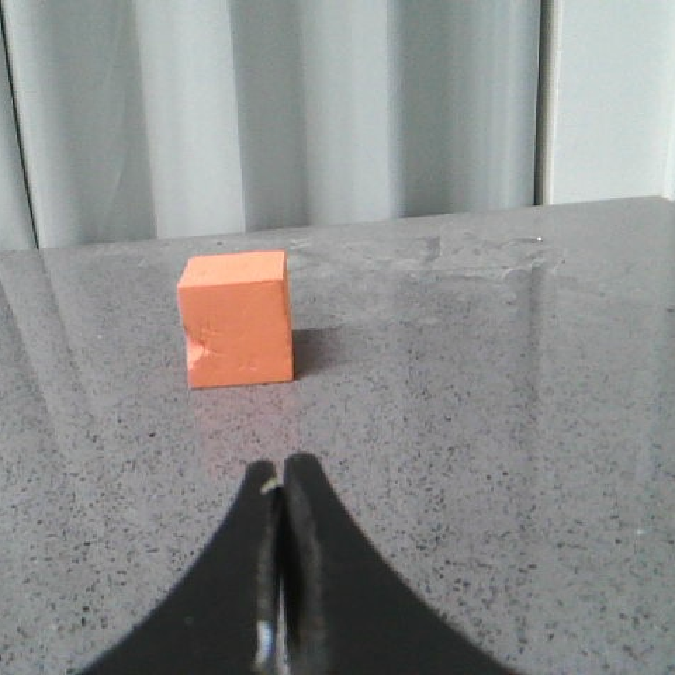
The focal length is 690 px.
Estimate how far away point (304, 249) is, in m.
0.653
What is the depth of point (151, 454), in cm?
33.6
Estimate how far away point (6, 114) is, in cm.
70.2
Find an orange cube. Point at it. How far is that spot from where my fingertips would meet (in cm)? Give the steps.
Where the fingertips would meet: pixel (297, 511), depth ≈ 11.7 cm
Orange cube: pixel (232, 294), depth ≈ 37.6 cm
Forward = object depth - fingertip depth = 37.6 - 11.7 = 25.9 cm
Right of the fingertips ≈ -2.8 cm
Down from the fingertips ≈ -4.6 cm
Straight-line distance = sqrt(forward^2 + right^2 + down^2) = sqrt(25.9^2 + (-2.8)^2 + (-4.6)^2) = 26.5 cm
